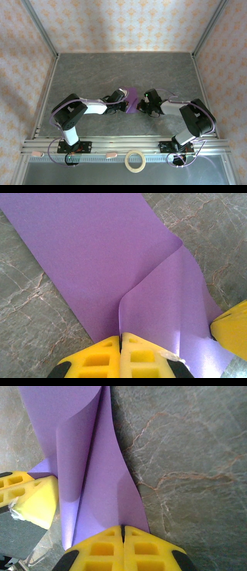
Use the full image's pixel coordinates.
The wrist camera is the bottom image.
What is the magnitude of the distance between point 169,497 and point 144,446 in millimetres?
26

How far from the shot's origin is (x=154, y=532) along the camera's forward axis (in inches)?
3.12

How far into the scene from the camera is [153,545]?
0.071 m

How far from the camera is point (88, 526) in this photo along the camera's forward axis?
0.382 ft

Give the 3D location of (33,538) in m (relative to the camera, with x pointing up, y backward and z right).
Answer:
(-0.047, -0.115, -0.071)

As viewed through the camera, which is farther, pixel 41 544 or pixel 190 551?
pixel 41 544

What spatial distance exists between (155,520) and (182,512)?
16mm

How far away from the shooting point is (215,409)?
0.050 meters

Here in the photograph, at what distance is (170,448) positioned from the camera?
0.207ft

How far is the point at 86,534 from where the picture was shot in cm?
12.2

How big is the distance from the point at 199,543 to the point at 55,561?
0.205m

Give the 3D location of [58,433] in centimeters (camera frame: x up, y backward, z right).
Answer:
(2.3, -8.1, -3.6)

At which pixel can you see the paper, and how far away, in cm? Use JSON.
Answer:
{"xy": [106, 482], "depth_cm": 9.0}

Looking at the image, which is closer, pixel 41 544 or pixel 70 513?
pixel 70 513

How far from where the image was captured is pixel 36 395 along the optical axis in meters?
0.121

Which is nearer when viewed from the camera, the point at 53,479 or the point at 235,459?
the point at 235,459

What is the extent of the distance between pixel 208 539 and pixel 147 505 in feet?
0.098

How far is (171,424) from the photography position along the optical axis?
0.060 m
